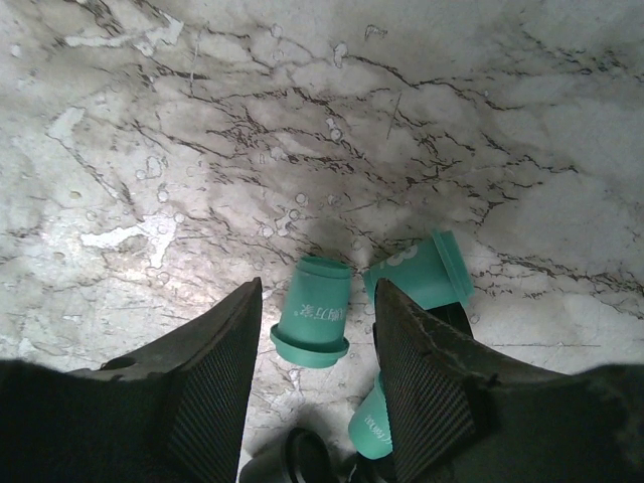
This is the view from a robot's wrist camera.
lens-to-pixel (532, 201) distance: 0.189 meters
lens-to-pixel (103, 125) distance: 0.168 meters
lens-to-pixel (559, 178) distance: 0.187 meters
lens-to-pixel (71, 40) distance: 0.157 meters
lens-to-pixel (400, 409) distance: 0.097 meters
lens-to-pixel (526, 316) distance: 0.208 meters
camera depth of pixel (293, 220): 0.185 meters
